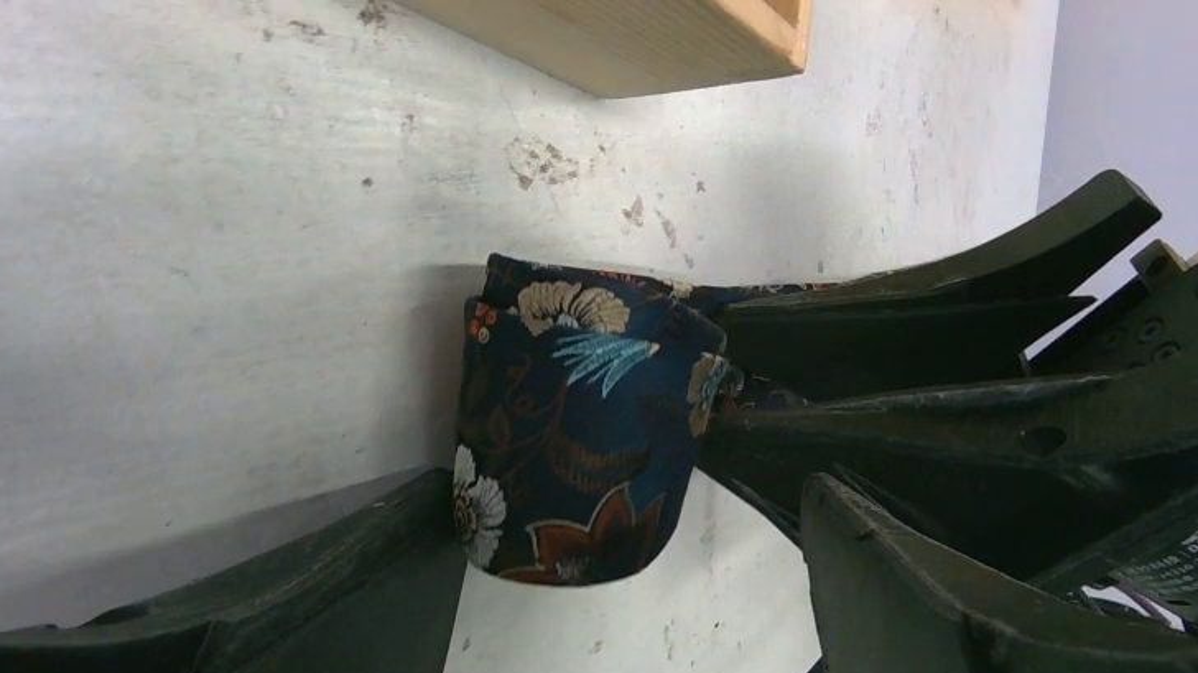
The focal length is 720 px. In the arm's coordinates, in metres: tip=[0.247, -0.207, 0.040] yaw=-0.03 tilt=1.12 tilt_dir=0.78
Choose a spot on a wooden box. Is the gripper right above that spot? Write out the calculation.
Wooden box: at (626, 48)
Going straight down, the gripper lands at: (515, 459)
Gap right in the image: about 0.005 m
Gap up in the image: about 0.088 m
Image right, in the arm's axes = (cos(yaw), sin(yaw)) = (cos(-0.03), sin(-0.03)) = (1.000, -0.030)
Image up, in the arm's axes = (-sin(yaw), cos(yaw)) = (0.030, 1.000)
Move = gap right * image right + gap up * image up = 0.005 * (1.000, -0.030) + 0.088 * (0.030, 1.000) = (0.008, 0.088) m
New position = tip + move = (0.247, -0.207) + (0.008, 0.088) = (0.255, -0.119) m
Length of the move = sqrt(0.008^2 + 0.088^2) = 0.088 m
Lined up (within 0.02 m)? 0.088 >= 0.02, so no
